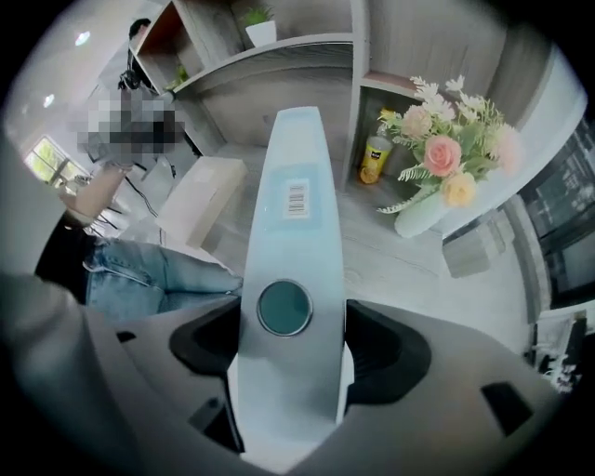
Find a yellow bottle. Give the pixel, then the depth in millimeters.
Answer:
(376, 154), 281 millimeters

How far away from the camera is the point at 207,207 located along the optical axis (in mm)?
364

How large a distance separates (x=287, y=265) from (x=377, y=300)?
0.29 m

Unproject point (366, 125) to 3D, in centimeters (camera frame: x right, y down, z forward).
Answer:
(17.6, -28.0, 28.7)

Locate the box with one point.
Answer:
(297, 186)

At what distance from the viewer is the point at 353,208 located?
0.36 m

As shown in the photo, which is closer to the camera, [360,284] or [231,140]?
[360,284]

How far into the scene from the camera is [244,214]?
39.9 cm

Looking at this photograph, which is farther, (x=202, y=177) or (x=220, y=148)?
(x=220, y=148)

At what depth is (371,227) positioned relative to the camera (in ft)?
1.09

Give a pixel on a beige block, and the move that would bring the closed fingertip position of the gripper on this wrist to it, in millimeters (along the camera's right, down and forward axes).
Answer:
[201, 200], offset (-288, -154, 264)

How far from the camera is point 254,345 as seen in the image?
0.202 ft

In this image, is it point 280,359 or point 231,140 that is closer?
point 280,359

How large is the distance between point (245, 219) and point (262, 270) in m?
0.35

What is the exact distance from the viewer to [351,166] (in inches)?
16.32

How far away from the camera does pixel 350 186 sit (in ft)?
1.28

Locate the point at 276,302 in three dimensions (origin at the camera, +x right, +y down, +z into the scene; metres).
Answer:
(-0.011, 0.036, 0.067)

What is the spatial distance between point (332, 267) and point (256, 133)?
0.61 meters

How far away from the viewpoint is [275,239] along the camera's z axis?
0.269 ft

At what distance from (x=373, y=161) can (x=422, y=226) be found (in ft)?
0.63
